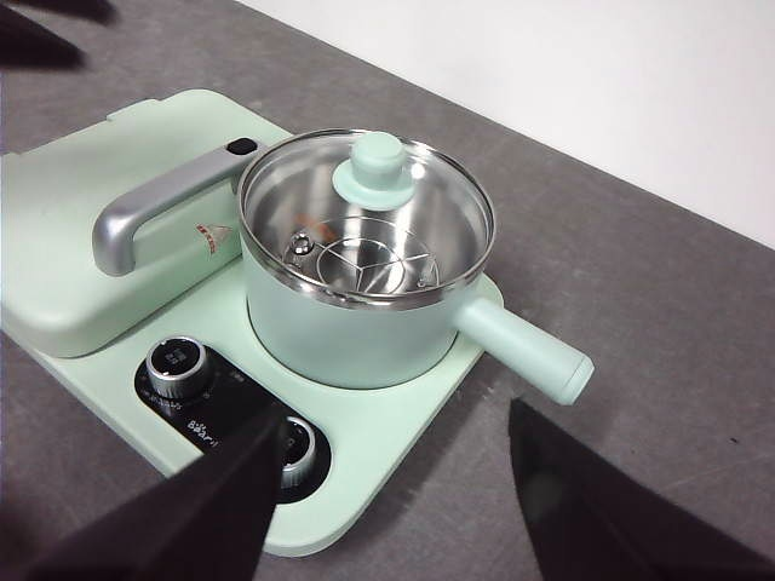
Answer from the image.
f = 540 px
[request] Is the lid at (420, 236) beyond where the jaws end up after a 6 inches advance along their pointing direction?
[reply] Yep
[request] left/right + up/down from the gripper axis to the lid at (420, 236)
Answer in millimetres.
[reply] 16 millimetres right / 32 millimetres down
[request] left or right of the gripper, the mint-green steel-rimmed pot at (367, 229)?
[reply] Left
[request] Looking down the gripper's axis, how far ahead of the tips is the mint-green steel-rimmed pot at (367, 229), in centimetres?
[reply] 27.2 centimetres
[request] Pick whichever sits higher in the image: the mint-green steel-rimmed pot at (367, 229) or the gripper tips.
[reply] The mint-green steel-rimmed pot at (367, 229)
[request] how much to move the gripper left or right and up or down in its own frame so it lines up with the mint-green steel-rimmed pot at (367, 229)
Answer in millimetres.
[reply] 21 millimetres left / 28 millimetres down
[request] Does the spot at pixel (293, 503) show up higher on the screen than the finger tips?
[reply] Nope
